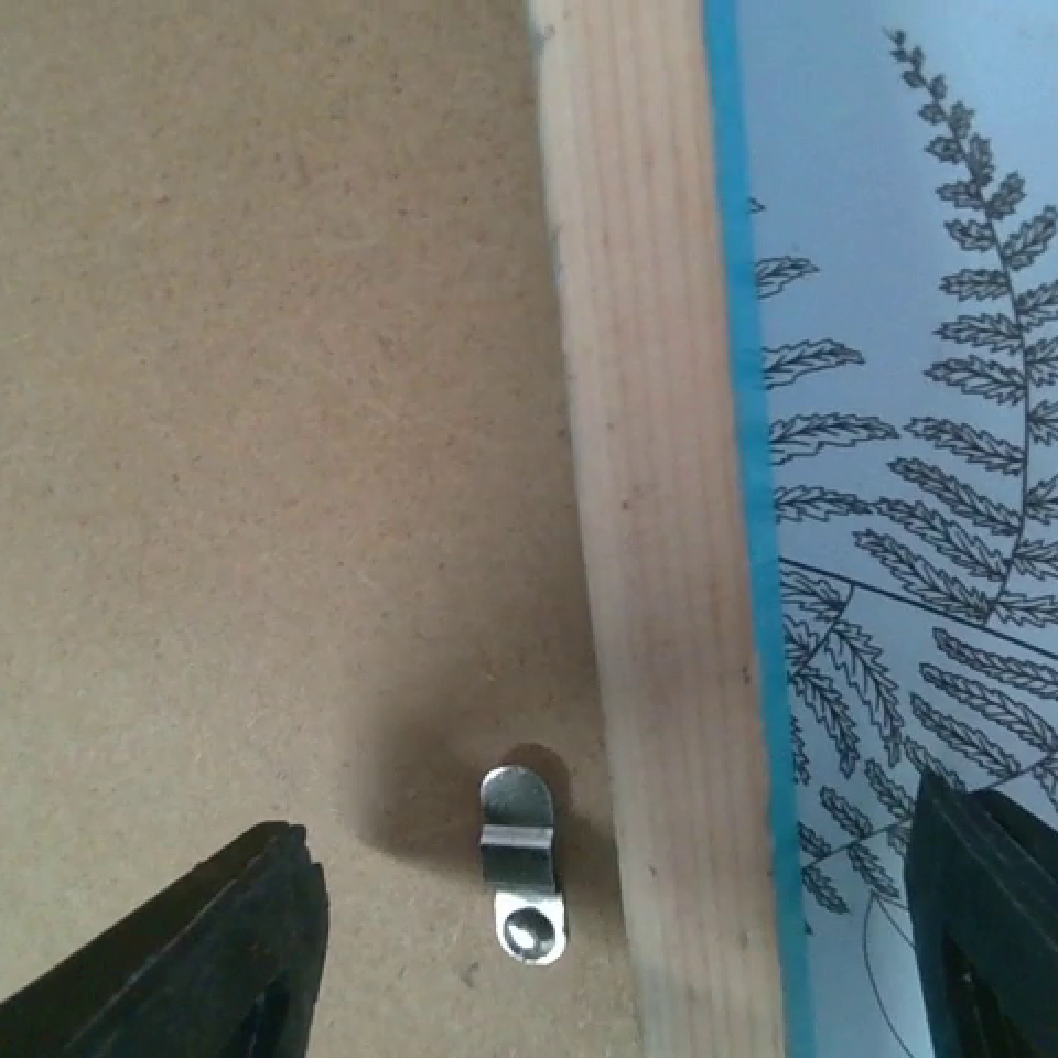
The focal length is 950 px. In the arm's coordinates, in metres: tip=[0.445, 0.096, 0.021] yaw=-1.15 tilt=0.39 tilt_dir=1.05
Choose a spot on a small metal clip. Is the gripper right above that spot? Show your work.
Small metal clip: pixel (514, 794)
Going straight down, the gripper lands at: (611, 873)
Error right in the image ~ -0.014 m
Error up in the image ~ 0.002 m
Image right, in the arm's axes = (cos(yaw), sin(yaw)) = (cos(-1.15), sin(-1.15)) = (0.408, -0.913)
Image up, in the arm's axes = (-sin(yaw), cos(yaw)) = (0.913, 0.408)
Move = error right * image right + error up * image up = -0.014 * (0.408, -0.913) + 0.002 * (0.913, 0.408) = (-0.004, 0.014) m
New position = tip + move = (0.445, 0.096) + (-0.004, 0.014) = (0.441, 0.110) m
Distance to move = sqrt((-0.004)**2 + 0.014**2) = 0.015 m
Lined up (within 0.02 m)? 0.015 < 0.02, so yes
